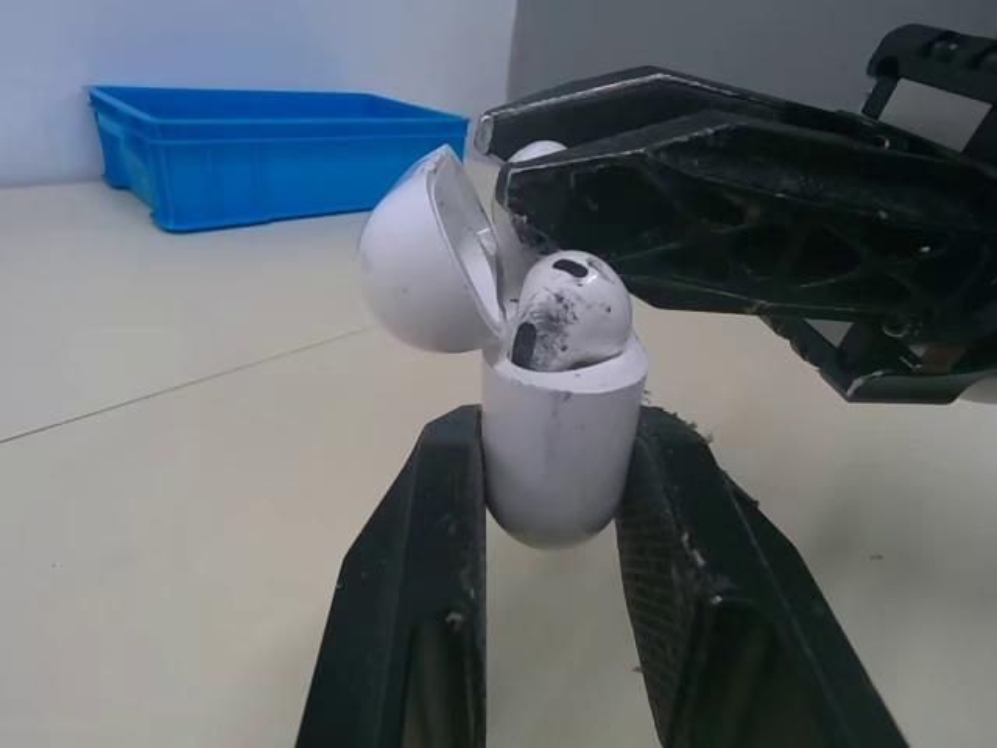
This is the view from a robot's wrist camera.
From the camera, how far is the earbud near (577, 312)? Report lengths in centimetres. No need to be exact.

7

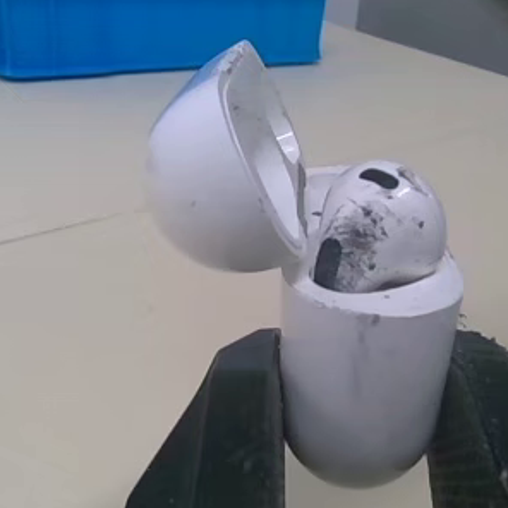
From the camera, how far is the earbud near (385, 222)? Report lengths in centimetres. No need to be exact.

7

